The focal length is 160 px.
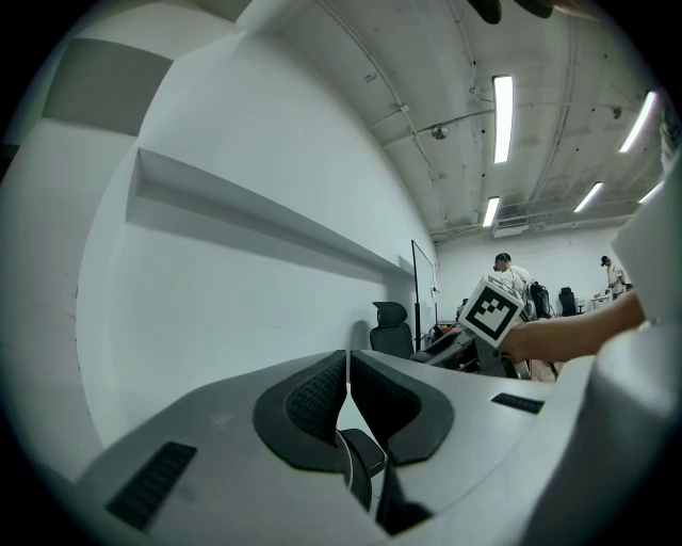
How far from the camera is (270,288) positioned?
598mm

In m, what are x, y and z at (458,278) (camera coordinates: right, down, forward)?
(3.027, 0.165, 3.738)

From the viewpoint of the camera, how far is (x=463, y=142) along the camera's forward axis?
5.203 ft

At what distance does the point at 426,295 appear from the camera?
1570 mm

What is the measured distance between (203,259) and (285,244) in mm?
333

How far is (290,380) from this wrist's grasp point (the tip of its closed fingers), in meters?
0.06

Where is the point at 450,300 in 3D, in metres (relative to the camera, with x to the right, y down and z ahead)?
(2.775, 0.723, 3.748)

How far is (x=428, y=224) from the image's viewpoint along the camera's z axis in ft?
11.49

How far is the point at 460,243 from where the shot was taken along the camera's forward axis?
3875mm

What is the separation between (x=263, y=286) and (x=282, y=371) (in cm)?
57.9

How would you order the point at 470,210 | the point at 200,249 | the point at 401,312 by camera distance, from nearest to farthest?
the point at 200,249 < the point at 401,312 < the point at 470,210

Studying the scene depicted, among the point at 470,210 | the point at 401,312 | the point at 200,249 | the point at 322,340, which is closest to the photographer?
the point at 200,249

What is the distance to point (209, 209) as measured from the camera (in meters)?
0.43

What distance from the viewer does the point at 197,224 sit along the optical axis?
1.323 ft

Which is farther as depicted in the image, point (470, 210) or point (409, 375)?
point (470, 210)

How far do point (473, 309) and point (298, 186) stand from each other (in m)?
0.66

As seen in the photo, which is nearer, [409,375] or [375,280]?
[409,375]

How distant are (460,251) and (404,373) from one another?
16.321ft

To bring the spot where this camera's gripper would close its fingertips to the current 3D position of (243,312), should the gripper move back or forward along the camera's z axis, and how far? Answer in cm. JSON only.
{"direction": "forward", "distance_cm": 39.3}

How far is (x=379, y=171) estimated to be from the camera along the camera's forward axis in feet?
4.66

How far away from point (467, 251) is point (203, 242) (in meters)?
5.09

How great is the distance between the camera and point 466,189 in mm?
2477

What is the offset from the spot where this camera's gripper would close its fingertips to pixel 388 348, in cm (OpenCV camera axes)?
(25.2, 39.0, 76.7)

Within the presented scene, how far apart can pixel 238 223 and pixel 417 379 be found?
0.66 m

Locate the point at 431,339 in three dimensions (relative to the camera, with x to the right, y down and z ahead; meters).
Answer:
(1.769, 1.367, 2.915)

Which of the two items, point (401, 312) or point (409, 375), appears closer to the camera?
point (409, 375)

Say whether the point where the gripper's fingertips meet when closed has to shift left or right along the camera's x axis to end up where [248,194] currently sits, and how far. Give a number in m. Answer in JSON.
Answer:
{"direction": "left", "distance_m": 0.308}
